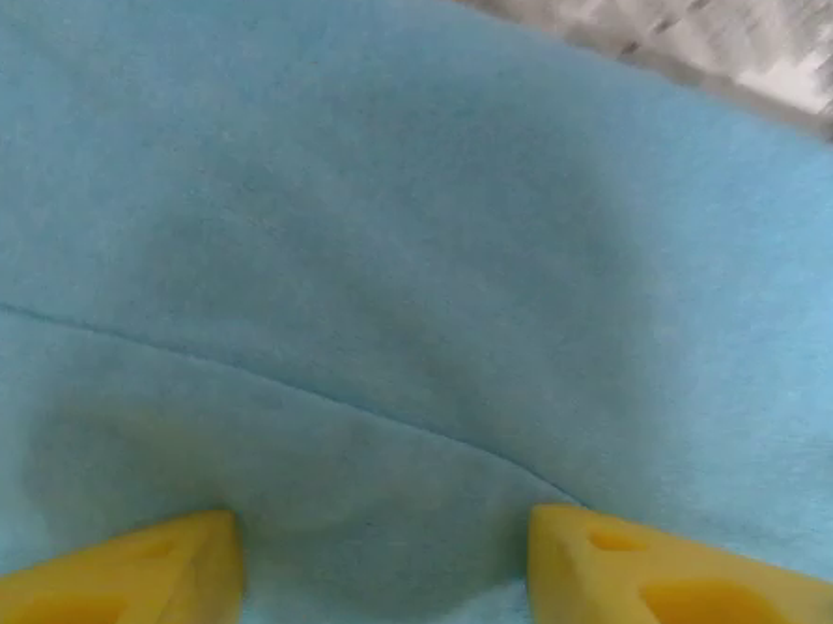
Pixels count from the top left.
- How far does the hand have to reach forward to get level with the blue cloth located at (165, 213)? Tell me briefly.
- 1.3 centimeters.
- The gripper should point straight at the blue cloth located at (165, 213). How far must it move in each in-plane direction? Tell me briefly.
- Move the gripper 2.7 centimeters to the left and 4.0 centimeters up.
